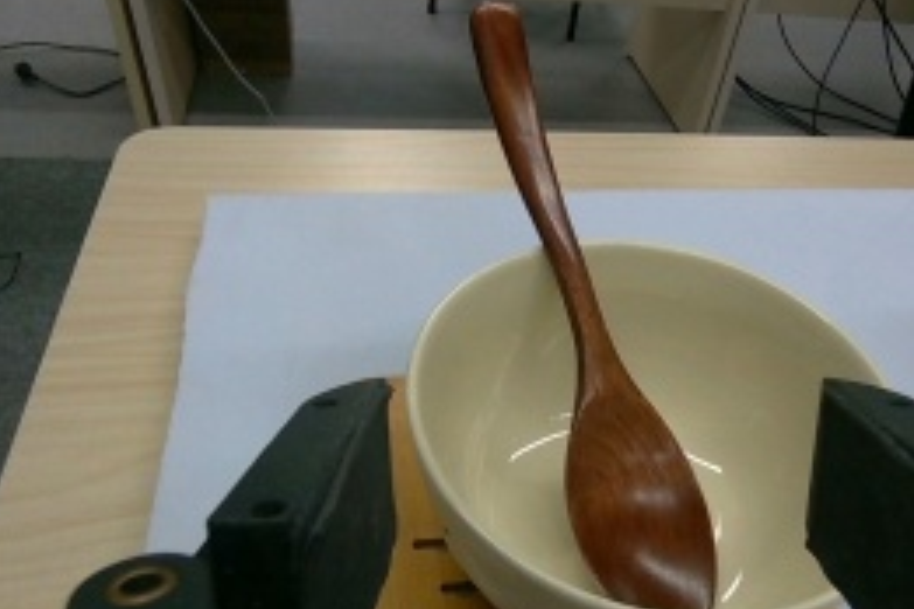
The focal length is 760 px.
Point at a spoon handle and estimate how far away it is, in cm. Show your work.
Pixel: (499, 36)
Edges: (488, 6), (591, 363)
Size in the image = √((591 − 488)² + (363 − 6)²) = 372 px
Real size ≈ 10.8 cm
Depth = focal length × real size / size in the image = 760 × 10.8 / 372 = 22.1 cm
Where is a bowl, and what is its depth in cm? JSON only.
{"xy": [730, 351], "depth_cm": 23.0}
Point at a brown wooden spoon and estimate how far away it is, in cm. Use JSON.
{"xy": [639, 509], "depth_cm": 19.0}
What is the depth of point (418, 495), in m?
0.232
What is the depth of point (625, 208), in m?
0.366
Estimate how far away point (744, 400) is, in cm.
23.1
